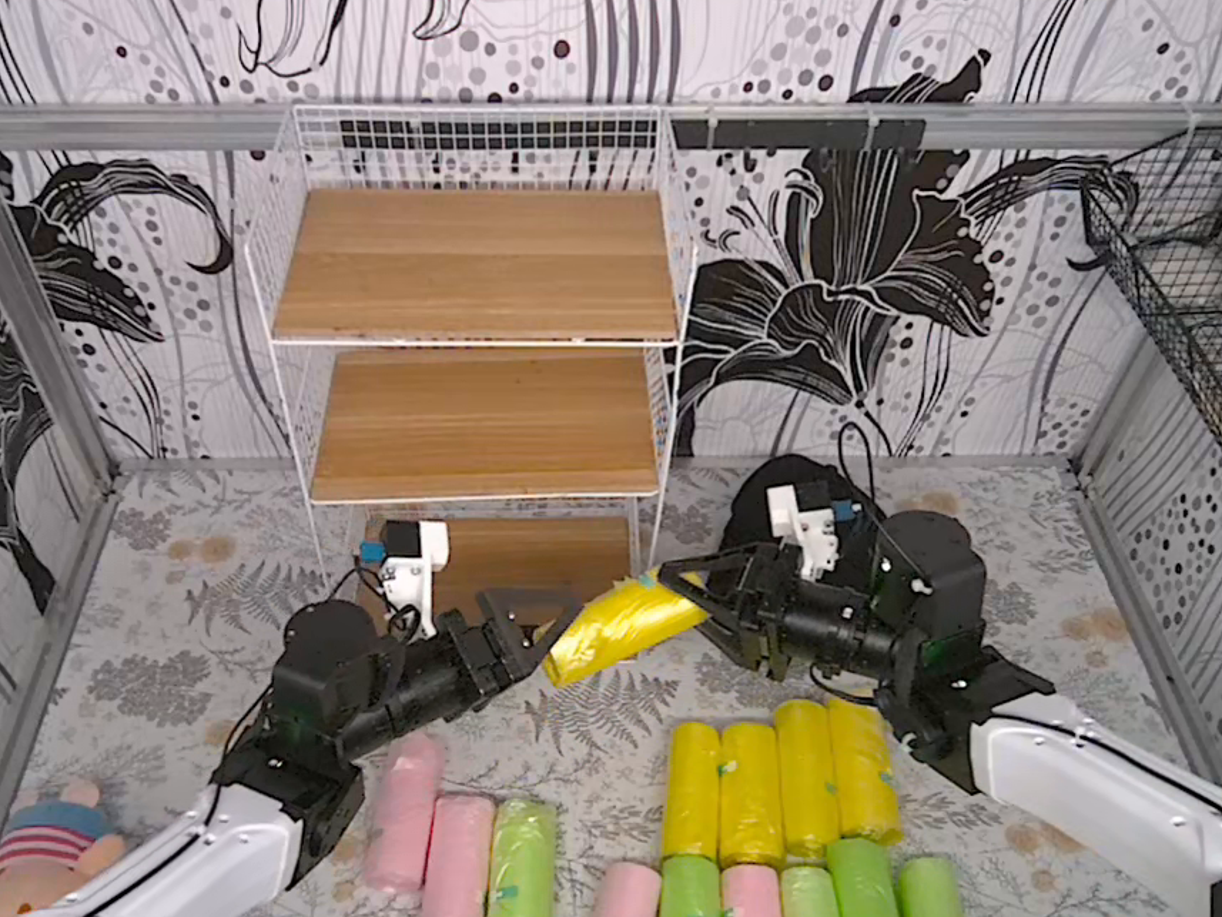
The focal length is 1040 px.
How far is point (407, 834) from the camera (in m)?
0.914
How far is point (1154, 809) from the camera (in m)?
0.520
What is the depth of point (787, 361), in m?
1.176
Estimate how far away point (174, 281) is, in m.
1.084
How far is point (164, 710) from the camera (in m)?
1.031
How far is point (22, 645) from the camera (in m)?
1.125
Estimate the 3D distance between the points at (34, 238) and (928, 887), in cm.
103.5
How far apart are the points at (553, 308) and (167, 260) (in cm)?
50.9
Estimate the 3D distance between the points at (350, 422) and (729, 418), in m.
0.497
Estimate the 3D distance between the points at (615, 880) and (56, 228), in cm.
82.2
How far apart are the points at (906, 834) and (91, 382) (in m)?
0.978
